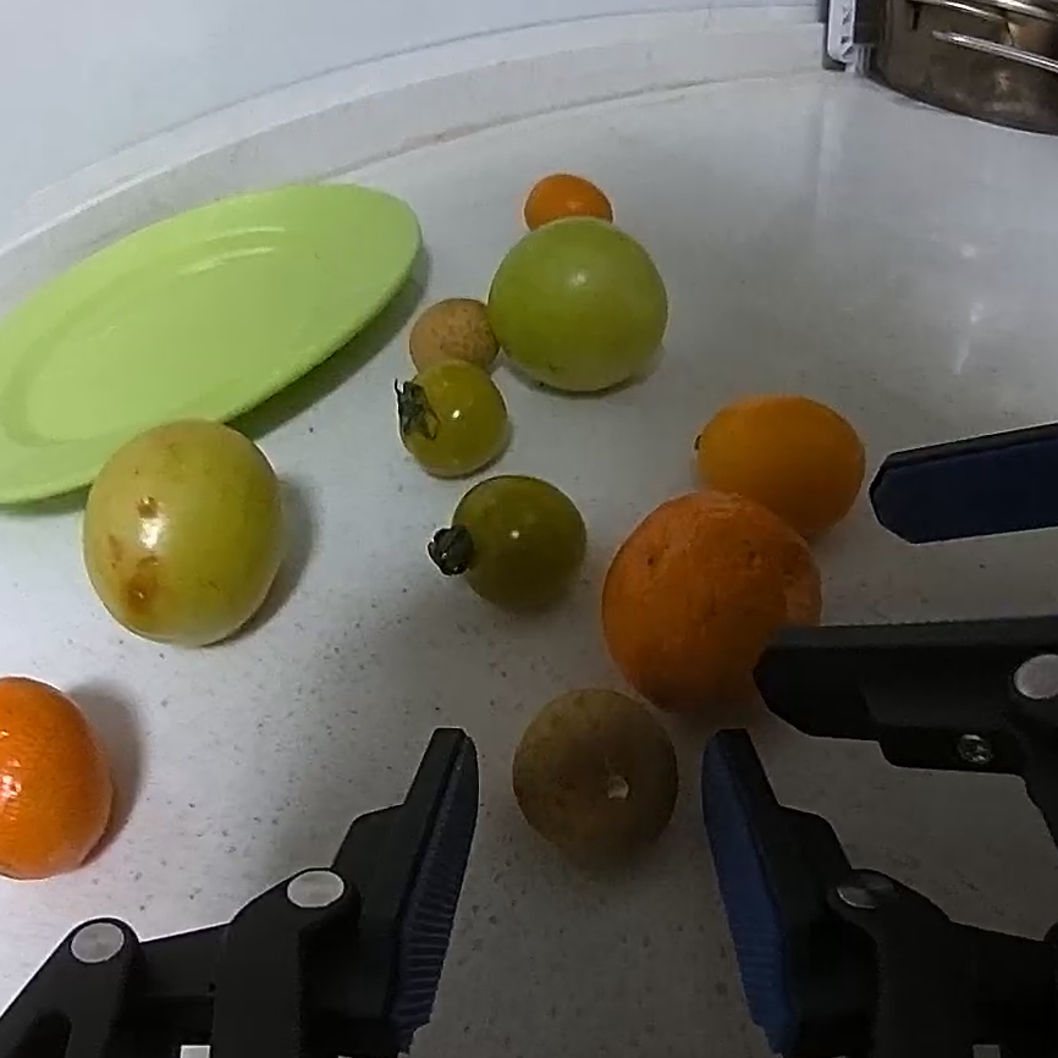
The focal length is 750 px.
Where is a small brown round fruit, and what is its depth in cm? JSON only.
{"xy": [594, 773], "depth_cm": 11.0}
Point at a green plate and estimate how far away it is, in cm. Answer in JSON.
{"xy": [207, 310], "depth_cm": 26.6}
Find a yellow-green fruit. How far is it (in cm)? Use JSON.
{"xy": [186, 519], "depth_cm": 13.2}
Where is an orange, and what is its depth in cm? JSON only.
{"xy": [23, 795], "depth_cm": 10.4}
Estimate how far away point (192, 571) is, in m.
0.134
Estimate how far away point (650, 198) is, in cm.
31.9
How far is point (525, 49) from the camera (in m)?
0.403
